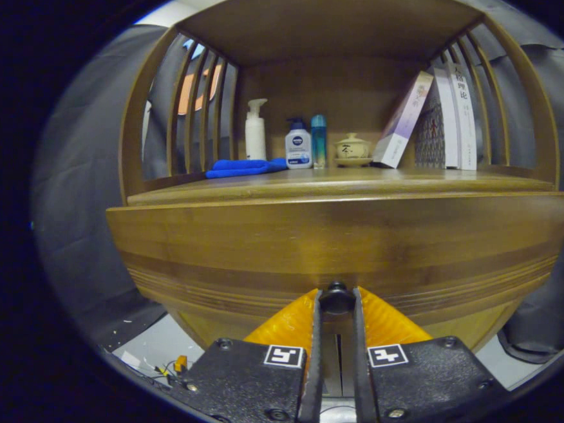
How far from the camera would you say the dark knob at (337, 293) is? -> 13.1 cm
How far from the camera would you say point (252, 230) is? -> 16.0 cm
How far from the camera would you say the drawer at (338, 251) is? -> 14.9 cm
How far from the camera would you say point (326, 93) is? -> 44.7 cm
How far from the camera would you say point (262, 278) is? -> 17.0 cm
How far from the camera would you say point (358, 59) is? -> 39.2 cm
